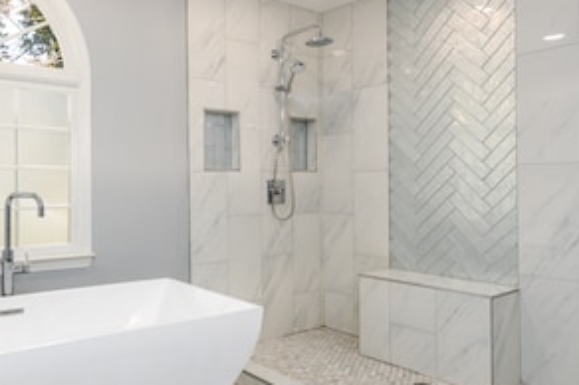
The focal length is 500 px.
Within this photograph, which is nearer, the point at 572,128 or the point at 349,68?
the point at 572,128

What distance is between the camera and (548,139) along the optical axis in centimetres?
309

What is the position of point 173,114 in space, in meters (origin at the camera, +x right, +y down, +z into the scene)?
(-0.79, -0.52, 3.24)

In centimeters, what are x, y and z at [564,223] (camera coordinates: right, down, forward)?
(147, 17, 305)

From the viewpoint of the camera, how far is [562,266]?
306 cm

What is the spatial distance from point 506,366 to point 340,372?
915mm

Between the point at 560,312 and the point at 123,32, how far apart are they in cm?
300

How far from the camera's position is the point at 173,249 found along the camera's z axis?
10.7 ft

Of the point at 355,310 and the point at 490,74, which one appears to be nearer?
the point at 490,74

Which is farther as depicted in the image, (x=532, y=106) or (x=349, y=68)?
(x=349, y=68)

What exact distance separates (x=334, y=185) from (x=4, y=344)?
267cm

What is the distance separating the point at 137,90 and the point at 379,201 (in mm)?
1926

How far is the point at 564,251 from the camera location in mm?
3057

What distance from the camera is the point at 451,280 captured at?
343cm

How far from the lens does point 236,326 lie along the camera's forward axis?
84.8 inches

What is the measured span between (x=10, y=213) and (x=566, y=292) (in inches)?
121

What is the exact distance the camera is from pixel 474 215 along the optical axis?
3.38 m

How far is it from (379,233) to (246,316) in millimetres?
1868

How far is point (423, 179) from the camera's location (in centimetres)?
362

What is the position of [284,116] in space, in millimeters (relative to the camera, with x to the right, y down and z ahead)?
(-74, -590, 3895)

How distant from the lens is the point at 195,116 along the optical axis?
3338 mm
